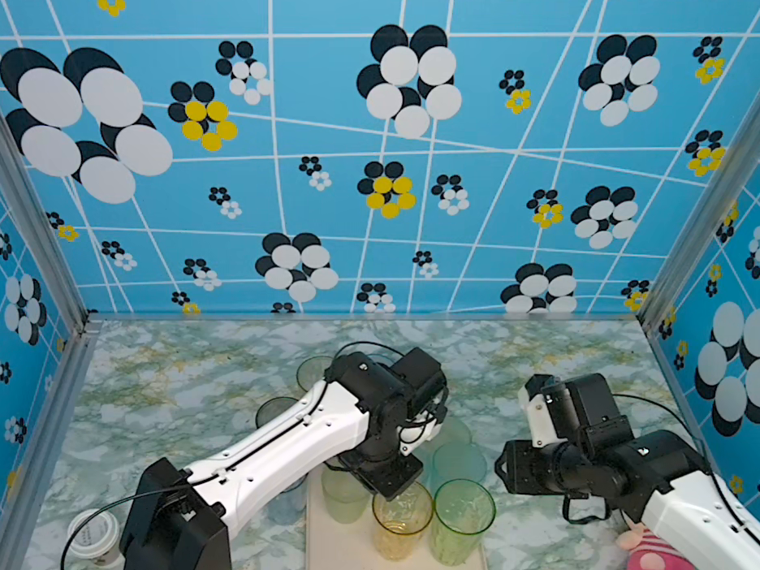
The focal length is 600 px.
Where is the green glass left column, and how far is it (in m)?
(459, 503), 0.845 m
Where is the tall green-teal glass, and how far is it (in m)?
(463, 459), 0.883 m
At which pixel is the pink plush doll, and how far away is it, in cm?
(655, 567), 83.0 cm
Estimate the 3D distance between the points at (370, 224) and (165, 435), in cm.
53.6
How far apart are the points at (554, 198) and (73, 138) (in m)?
0.825
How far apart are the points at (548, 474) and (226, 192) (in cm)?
71.6
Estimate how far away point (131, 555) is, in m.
0.530
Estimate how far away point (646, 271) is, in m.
1.175
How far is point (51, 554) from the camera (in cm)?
92.1
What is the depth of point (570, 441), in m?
0.649
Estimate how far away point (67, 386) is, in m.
1.148
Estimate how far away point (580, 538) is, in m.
0.926
